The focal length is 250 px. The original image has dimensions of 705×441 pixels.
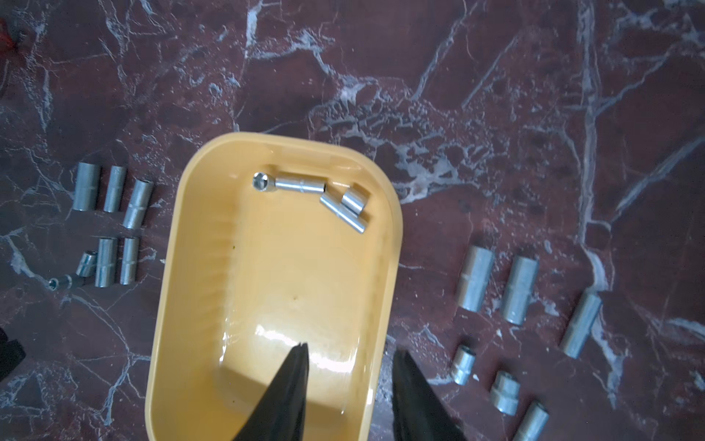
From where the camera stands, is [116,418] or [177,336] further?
[116,418]

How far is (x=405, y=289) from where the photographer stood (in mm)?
219

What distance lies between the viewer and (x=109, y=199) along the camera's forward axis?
0.260 m

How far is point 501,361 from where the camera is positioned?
206 mm

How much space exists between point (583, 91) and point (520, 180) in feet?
0.261

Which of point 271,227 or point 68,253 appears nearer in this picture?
point 271,227

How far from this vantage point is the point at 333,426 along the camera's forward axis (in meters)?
0.219

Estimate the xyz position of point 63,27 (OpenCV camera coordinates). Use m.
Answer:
(-0.328, -0.205, 0.285)

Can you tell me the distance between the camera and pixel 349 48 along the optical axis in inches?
8.98

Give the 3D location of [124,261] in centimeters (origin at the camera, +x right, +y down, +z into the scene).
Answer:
(-23.1, 4.2, 25.6)

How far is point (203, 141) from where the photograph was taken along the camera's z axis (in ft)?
0.831

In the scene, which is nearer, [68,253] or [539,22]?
[539,22]

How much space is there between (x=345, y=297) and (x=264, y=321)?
8.3cm

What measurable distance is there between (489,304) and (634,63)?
0.679 ft

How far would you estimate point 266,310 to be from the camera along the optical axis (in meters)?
0.237

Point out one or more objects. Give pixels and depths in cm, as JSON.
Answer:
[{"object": "box", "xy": [294, 294], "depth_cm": 23.2}]

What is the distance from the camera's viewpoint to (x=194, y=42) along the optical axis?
255mm

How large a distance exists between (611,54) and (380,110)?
0.597ft
